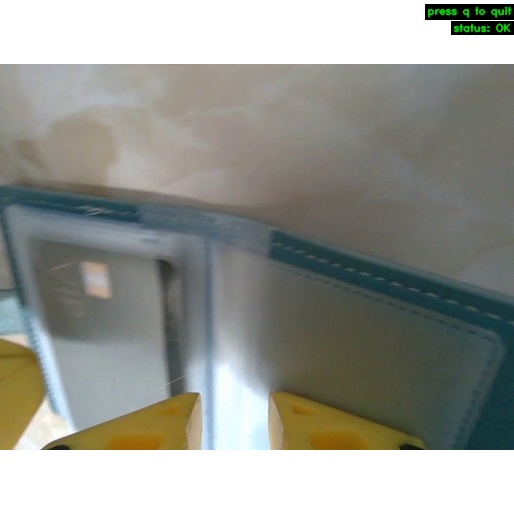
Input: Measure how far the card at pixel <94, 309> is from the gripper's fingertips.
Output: 5.5 centimetres
